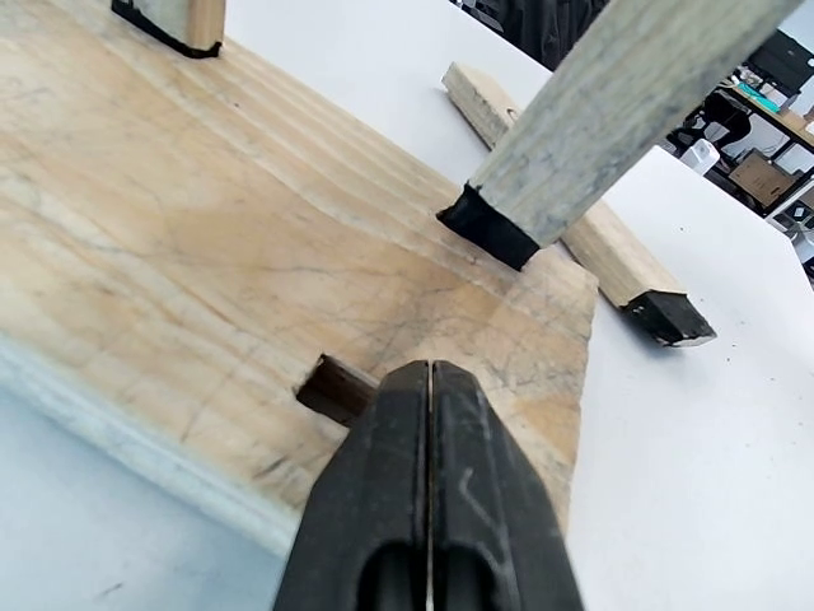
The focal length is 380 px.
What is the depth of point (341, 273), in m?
0.111
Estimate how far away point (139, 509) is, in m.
0.076
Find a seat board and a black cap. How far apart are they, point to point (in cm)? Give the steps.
Seat board: at (192, 241), depth ≈ 9.7 cm
Black cap: at (496, 225), depth ≈ 14.5 cm
Gap across the image ≈ 8.8 cm
Depth gap = 14.5 - 9.7 = 4.8 cm
Straight-line distance = √(gap across the image² + depth gap²) = √(8.8² + 4.8²) = 10.0 cm
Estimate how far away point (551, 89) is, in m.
0.133
